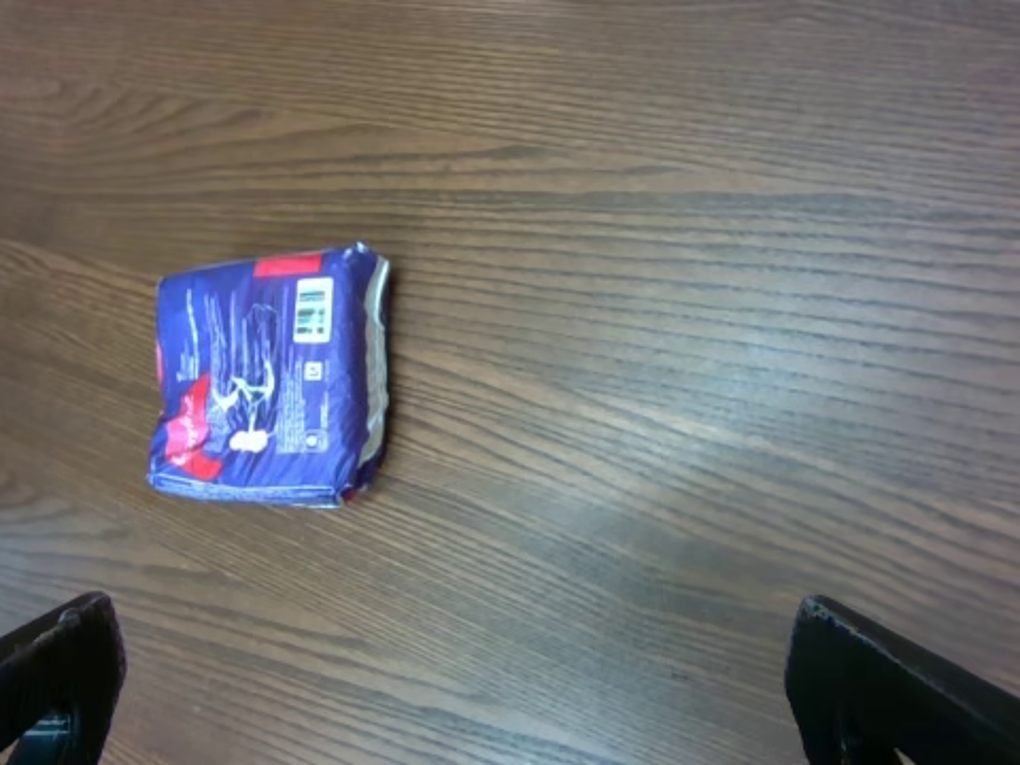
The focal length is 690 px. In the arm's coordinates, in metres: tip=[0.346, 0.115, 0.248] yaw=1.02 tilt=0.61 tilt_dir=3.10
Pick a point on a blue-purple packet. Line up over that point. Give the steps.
Blue-purple packet: pixel (270, 347)
Going straight down, the gripper lands at: (625, 500)
Offset right in the image ≈ -0.165 m
Offset up in the image ≈ 0.075 m
Image right, in the arm's axes = (cos(yaw), sin(yaw)) = (cos(1.02), sin(1.02)) = (0.523, 0.852)
Image up, in the arm's axes = (-sin(yaw), cos(yaw)) = (-0.852, 0.523)
Move = offset right · image right + offset up · image up = -0.165 · (0.523, 0.852) + 0.075 · (-0.852, 0.523) = (-0.150, -0.101) m
Target = tip + move = (0.346, 0.115) + (-0.150, -0.101) = (0.196, 0.014) m
Length of the move = √((-0.150)² + (-0.101)²) = 0.181 m
Lined up to begin with (within 0.02 m)? 0.181 ≥ 0.02, so no
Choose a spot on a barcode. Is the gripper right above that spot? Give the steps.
Barcode: pixel (313, 287)
Going straight down, the gripper lands at: (625, 500)
Offset right in the image ≈ -0.142 m
Offset up in the image ≈ 0.104 m
Image right, in the arm's axes = (cos(yaw), sin(yaw)) = (cos(1.02), sin(1.02)) = (0.523, 0.852)
Image up, in the arm's axes = (-sin(yaw), cos(yaw)) = (-0.852, 0.523)
Move = offset right · image right + offset up · image up = -0.142 · (0.523, 0.852) + 0.104 · (-0.852, 0.523) = (-0.163, -0.067) m
Target = tip + move = (0.346, 0.115) + (-0.163, -0.067) = (0.183, 0.048) m
Length of the move = √((-0.163)² + (-0.067)²) = 0.176 m
Lined up (within 0.02 m)? 0.176 ≥ 0.02, so no
